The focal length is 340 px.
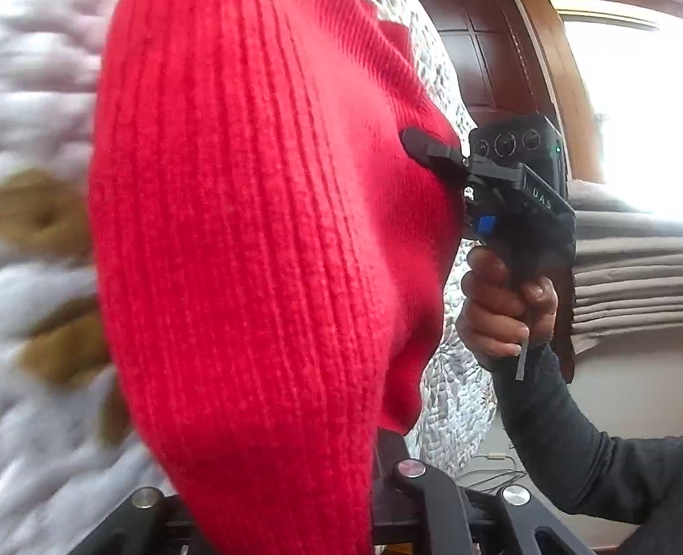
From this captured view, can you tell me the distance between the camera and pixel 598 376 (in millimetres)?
1072

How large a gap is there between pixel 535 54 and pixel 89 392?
4.973 feet

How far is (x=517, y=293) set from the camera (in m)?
0.256

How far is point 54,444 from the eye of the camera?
7.2 centimetres

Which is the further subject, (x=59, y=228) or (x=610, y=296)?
(x=610, y=296)

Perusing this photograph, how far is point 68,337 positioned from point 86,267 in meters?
0.024

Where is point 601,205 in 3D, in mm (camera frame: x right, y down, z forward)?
(864, -265, 886)

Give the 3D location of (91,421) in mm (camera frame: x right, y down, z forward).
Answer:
(-85, 47, 86)

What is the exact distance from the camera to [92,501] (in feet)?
0.257

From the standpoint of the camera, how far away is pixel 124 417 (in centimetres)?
9.8

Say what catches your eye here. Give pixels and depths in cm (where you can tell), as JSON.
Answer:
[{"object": "dark grey sleeve", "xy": [580, 439]}, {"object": "bright window", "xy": [664, 120]}, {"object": "dark wooden door", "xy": [485, 47], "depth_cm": 98.4}]

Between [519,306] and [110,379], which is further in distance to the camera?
[519,306]

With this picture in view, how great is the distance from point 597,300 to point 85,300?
1.310 metres

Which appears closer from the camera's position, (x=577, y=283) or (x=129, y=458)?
(x=129, y=458)

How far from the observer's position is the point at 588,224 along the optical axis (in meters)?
0.927

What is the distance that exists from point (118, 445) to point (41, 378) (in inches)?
1.59

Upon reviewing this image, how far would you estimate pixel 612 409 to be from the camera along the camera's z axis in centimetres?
105.1

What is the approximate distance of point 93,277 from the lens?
93mm
